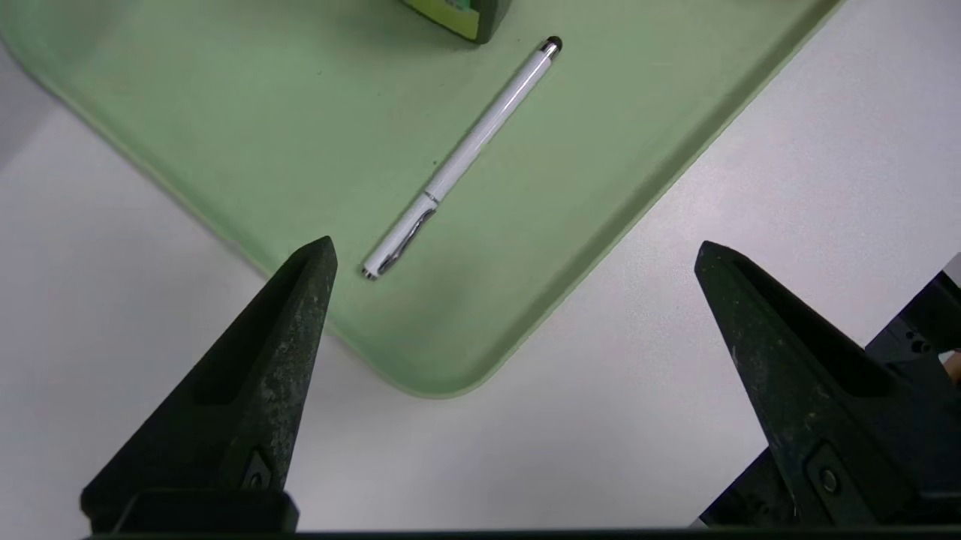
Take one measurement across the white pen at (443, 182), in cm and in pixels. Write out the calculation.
Physical size ≈ 14.1 cm
Opposite edges: (367, 278), (559, 38)
Apparent size = √((559 - 367)² + (278 - 38)²) = 307 px
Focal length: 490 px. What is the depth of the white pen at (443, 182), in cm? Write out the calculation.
Distance = focal length · physical size / apparent size = 490 · 14.1 / 307 = 22.5 cm
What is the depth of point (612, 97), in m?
0.228
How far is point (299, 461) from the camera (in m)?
0.238
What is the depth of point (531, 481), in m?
0.247
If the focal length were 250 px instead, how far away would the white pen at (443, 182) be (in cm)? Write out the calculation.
Distance = focal length · physical size / apparent size = 250 · 14.1 / 307 = 11.5 cm
